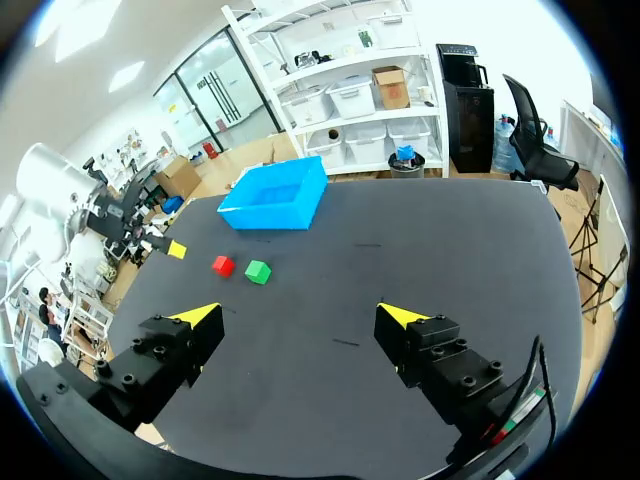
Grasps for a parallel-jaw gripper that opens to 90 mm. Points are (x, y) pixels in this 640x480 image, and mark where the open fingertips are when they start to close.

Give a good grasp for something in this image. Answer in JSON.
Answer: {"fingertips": [[215, 283], [233, 253]]}

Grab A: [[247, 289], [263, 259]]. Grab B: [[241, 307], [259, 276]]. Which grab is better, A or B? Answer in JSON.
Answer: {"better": "A", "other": "finger_hits_object"}

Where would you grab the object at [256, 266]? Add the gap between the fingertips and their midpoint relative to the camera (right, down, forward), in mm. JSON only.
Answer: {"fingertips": [[252, 289], [266, 261]], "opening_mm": 61, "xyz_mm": [-89, 75, 374]}

